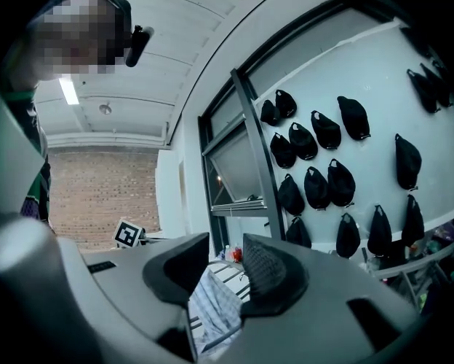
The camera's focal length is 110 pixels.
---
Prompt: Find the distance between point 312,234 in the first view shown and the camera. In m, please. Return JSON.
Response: {"result_m": 0.59}

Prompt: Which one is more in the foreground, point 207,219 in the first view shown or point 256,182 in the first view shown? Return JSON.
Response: {"result": "point 256,182 in the first view shown"}

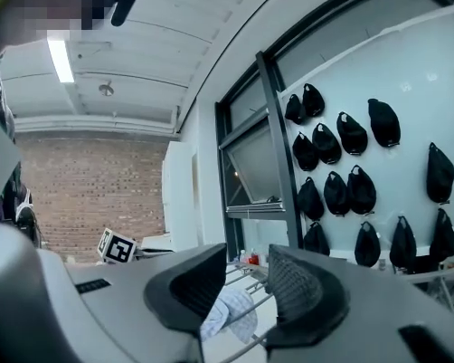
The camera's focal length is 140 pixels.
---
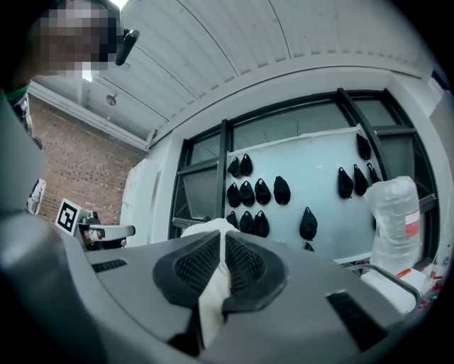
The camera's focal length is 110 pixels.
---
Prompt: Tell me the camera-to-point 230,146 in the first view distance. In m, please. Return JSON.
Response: {"result_m": 1.29}

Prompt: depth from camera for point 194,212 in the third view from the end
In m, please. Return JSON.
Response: {"result_m": 1.33}

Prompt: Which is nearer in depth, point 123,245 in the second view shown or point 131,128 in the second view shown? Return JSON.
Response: {"result": "point 123,245 in the second view shown"}

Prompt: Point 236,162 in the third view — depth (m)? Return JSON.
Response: {"result_m": 1.26}

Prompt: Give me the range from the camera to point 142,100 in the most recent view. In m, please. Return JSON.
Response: {"result_m": 1.40}

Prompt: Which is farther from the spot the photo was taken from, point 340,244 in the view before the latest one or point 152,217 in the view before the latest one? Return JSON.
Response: {"result": "point 152,217 in the view before the latest one"}

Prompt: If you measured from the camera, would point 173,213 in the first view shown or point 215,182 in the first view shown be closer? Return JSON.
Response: {"result": "point 173,213 in the first view shown"}

